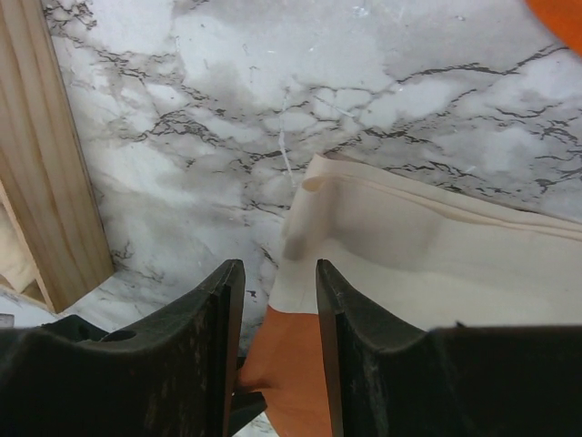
TCP proximity winner the cloth located at x=446, y=259 vs the fabric located at x=560, y=15 - the cloth
